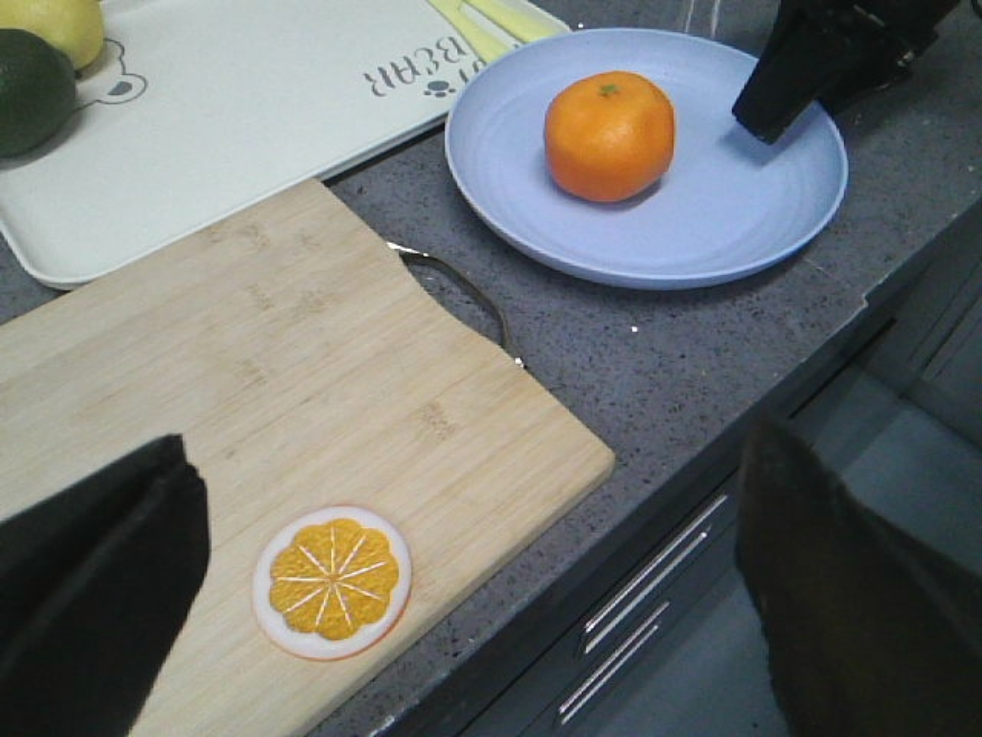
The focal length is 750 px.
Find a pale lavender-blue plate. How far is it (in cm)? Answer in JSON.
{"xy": [721, 231], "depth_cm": 42.5}
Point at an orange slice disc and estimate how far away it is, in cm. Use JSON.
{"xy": [333, 581], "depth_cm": 28.0}
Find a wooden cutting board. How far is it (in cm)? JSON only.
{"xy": [309, 399], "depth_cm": 33.5}
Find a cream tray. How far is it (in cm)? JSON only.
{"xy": [263, 108], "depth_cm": 49.4}
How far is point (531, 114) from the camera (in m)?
0.485
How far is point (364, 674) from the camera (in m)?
0.267
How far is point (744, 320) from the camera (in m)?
0.387
